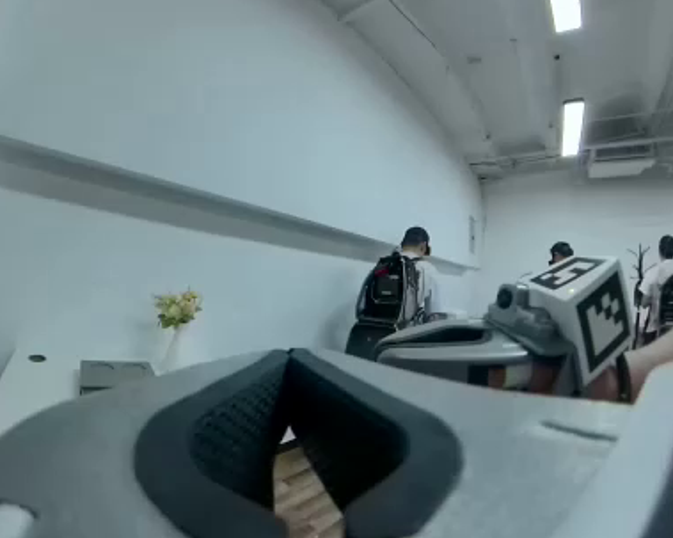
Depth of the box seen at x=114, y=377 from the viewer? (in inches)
It's 25.3 in away.

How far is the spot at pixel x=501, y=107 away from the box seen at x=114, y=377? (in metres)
About 4.112 m apart.

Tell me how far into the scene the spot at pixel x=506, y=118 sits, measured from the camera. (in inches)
The spot at pixel x=506, y=118 sits about 114.9 in away.

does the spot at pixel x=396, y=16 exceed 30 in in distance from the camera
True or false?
True.

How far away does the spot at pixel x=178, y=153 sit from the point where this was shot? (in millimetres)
846 mm.

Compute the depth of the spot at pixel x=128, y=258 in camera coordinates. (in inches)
About 34.6 in from the camera.

